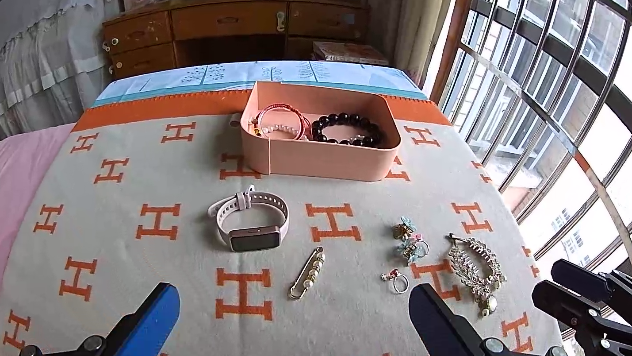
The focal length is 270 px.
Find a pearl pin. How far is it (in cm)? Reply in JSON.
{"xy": [307, 272], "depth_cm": 22.4}
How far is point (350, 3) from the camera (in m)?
0.867
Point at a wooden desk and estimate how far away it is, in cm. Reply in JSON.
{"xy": [231, 28], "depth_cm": 93.1}
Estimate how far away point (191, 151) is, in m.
0.315
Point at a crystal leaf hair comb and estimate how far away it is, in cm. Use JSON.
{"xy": [476, 269], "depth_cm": 22.7}
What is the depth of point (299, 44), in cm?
100.8
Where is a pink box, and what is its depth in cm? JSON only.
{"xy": [328, 161], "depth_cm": 27.6}
